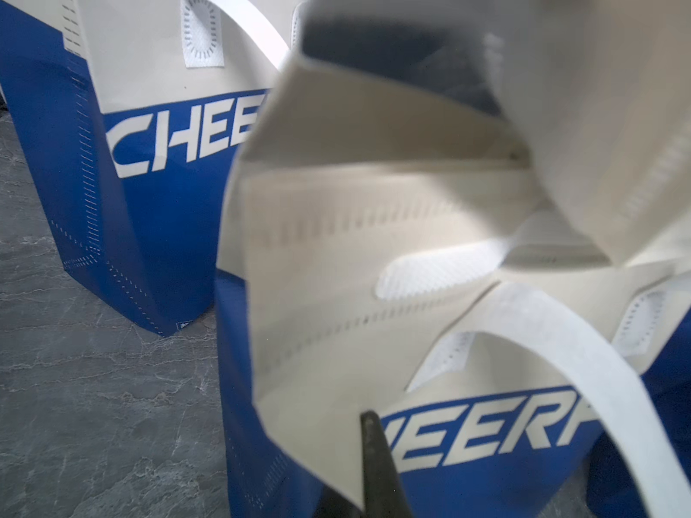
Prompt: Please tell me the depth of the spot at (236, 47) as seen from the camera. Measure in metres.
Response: 0.171 m

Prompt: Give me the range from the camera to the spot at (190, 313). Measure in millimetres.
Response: 255 mm

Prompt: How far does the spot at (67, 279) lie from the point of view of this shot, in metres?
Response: 0.274 m

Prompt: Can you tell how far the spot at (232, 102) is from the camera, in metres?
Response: 0.186 m

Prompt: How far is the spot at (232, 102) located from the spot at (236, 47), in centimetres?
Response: 2.8 cm

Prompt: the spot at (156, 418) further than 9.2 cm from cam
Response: yep

